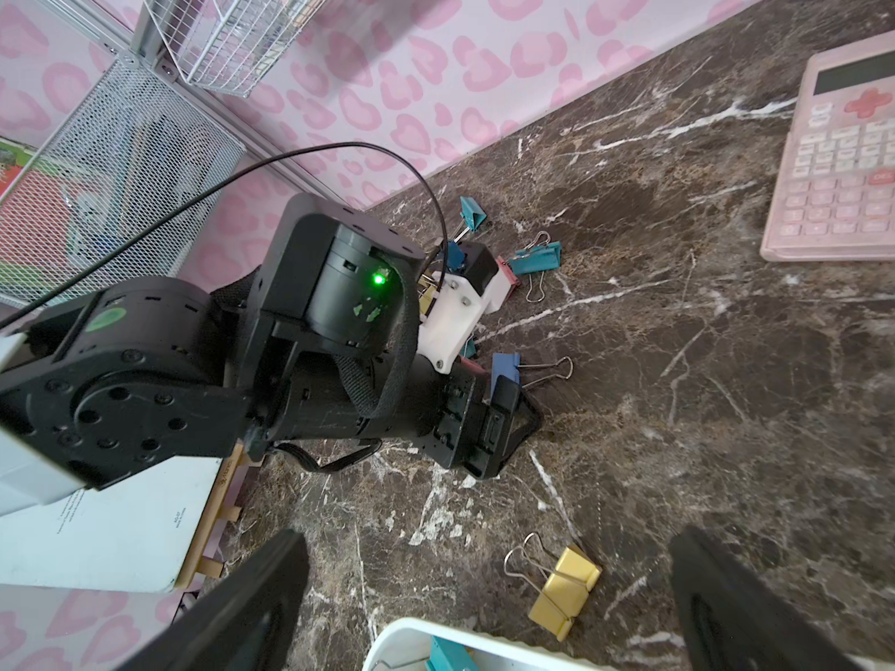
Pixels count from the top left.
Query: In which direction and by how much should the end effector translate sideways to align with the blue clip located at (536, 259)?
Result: About 5.3 centimeters right.
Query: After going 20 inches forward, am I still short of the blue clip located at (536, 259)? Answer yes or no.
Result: No.
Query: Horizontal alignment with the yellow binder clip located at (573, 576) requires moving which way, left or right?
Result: I'd say right.
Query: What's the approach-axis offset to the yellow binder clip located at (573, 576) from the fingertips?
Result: 9.5 centimeters along the approach axis.
